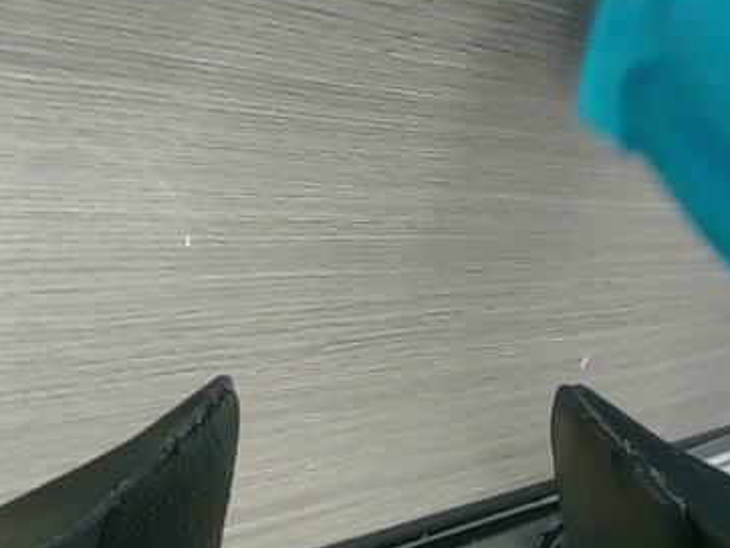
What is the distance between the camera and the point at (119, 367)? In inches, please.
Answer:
11 in
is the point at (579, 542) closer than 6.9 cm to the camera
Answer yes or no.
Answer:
no
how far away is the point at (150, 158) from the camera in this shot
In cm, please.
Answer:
26 cm
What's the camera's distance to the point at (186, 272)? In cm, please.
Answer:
28 cm
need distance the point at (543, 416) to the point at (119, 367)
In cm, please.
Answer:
28 cm
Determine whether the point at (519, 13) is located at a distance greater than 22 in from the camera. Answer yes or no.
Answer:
no
